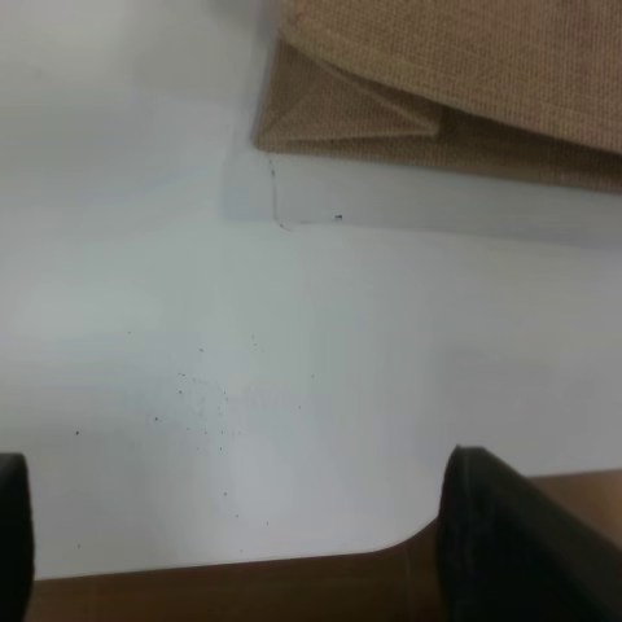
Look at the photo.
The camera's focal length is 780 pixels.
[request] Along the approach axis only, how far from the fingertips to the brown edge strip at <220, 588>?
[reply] ~148 millimetres
